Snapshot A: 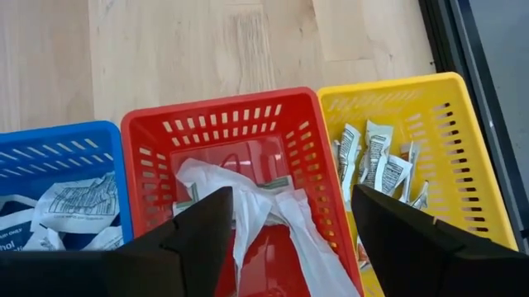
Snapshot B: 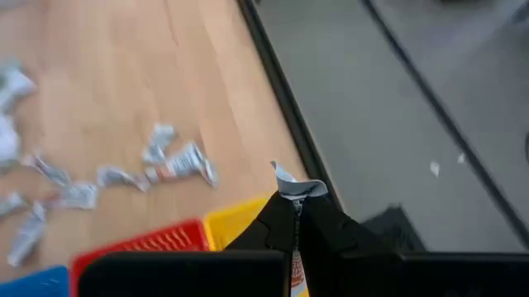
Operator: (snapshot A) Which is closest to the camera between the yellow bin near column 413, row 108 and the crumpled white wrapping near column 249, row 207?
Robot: The crumpled white wrapping is closer to the camera.
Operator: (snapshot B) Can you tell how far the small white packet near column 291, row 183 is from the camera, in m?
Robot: 0.101 meters or so.
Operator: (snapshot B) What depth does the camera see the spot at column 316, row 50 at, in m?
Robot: Around 1.575 meters.
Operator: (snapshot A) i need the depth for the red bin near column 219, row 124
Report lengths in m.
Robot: Around 0.176 meters.
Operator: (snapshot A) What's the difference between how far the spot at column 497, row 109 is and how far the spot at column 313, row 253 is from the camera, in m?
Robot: By about 0.068 meters.
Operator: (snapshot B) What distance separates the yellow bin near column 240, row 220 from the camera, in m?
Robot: Maybe 0.274 meters.
